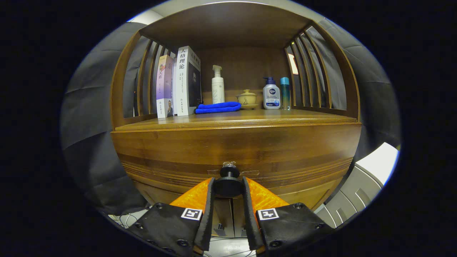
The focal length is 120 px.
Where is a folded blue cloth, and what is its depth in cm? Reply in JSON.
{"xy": [219, 107], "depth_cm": 33.6}
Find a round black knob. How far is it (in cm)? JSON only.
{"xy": [229, 181], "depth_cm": 12.6}
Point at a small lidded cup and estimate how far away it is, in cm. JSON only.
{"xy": [246, 97], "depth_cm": 38.3}
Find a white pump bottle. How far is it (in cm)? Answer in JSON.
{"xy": [218, 85], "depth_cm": 36.7}
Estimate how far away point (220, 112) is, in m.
0.314
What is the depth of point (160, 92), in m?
0.276
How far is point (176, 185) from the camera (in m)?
0.180
